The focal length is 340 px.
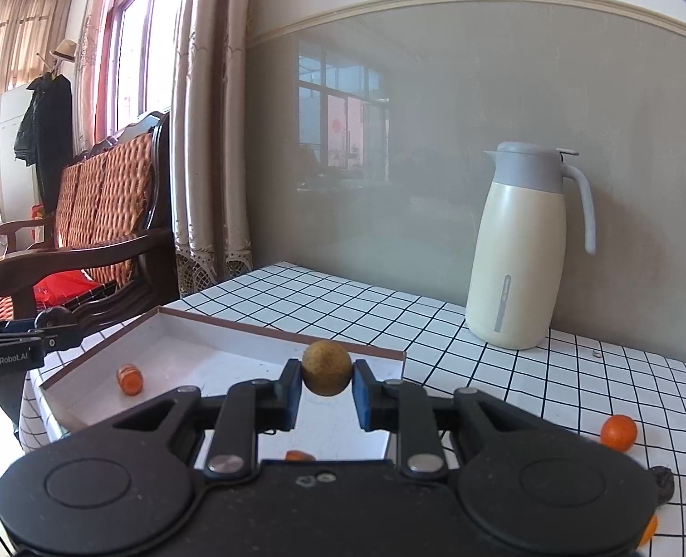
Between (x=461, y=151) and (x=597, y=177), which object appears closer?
(x=597, y=177)

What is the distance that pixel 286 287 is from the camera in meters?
0.624

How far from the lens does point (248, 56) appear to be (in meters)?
0.699

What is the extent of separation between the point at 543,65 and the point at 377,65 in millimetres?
305

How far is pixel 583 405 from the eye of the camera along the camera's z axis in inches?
11.96

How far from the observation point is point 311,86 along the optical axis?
0.635m

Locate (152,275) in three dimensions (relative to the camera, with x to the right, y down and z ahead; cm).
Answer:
(-51.1, -1.2, 80.9)

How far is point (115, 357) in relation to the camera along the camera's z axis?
0.339m

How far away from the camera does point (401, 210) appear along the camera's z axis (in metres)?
0.607

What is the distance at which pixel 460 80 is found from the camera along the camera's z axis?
0.476m

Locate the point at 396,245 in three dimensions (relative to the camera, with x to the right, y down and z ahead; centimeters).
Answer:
(10.1, -6.2, 63.0)

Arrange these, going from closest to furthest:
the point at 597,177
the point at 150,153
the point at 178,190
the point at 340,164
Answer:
the point at 597,177 < the point at 340,164 < the point at 178,190 < the point at 150,153

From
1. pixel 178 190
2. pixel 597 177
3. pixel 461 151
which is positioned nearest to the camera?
pixel 597 177

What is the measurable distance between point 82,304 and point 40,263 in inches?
10.25

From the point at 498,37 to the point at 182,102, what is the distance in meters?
0.671

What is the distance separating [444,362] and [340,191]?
406 millimetres

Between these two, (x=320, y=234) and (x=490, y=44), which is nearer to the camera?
(x=490, y=44)

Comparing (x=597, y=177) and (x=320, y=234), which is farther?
(x=320, y=234)

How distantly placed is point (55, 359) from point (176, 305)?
0.236 m

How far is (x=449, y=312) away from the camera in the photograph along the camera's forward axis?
538 mm

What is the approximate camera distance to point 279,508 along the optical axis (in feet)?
0.147

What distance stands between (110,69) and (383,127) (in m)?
1.947

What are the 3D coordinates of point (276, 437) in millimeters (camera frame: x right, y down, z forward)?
(-60, 145, 280)
